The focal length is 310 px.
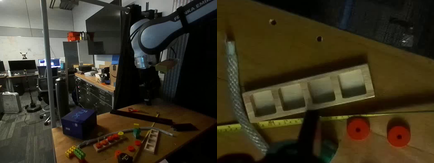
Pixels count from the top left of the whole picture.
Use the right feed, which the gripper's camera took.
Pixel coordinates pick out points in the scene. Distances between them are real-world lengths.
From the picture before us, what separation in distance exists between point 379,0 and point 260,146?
101.9 cm

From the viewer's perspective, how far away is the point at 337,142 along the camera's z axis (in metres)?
0.519

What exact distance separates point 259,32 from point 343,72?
161 mm

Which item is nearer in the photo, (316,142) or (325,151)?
(316,142)

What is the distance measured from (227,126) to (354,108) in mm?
233

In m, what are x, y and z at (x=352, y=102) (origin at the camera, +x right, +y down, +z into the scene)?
(0.045, 0.034, 0.502)

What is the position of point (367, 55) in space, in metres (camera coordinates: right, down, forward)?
(0.068, -0.042, 0.486)

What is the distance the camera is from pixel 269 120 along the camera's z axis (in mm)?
543

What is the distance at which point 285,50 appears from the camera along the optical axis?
1.702ft

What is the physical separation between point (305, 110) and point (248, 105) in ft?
0.336

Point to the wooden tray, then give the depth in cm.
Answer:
(369, 81), 48.1 cm

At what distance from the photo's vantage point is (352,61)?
0.493m

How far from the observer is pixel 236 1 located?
0.526 metres

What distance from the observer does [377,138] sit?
0.501 meters

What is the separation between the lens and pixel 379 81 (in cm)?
48.7

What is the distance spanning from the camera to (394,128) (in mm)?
483

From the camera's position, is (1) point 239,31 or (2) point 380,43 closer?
(2) point 380,43

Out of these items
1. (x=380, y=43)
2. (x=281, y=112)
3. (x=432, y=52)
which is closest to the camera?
(x=380, y=43)
